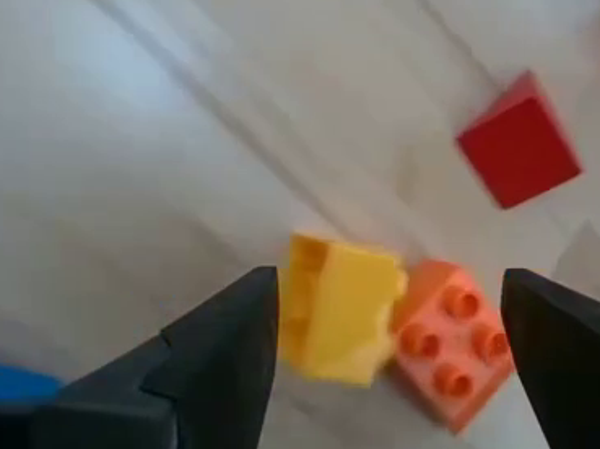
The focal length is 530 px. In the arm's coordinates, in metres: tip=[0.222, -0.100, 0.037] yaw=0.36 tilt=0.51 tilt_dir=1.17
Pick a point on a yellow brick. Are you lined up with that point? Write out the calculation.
Yellow brick: at (337, 306)
Where the gripper would land: (373, 279)
Offset right in the picture ≈ -0.009 m
Offset up in the picture ≈ -0.006 m
Picture right, in the arm's axes = (cos(yaw), sin(yaw)) = (cos(0.36), sin(0.36)) = (0.936, 0.352)
Picture up, in the arm's axes = (-sin(yaw), cos(yaw)) = (-0.352, 0.936)
Move = offset right * picture right + offset up * picture up = -0.009 * (0.936, 0.352) + (-0.006) * (-0.352, 0.936) = (-0.006, -0.009) m
Goal = tip + move = (0.222, -0.100) + (-0.006, -0.009) = (0.216, -0.109) m
Distance to move = sqrt((-0.006)^2 + (-0.009)^2) = 0.011 m
Lined up (within 0.02 m)? 0.011 < 0.02, so yes
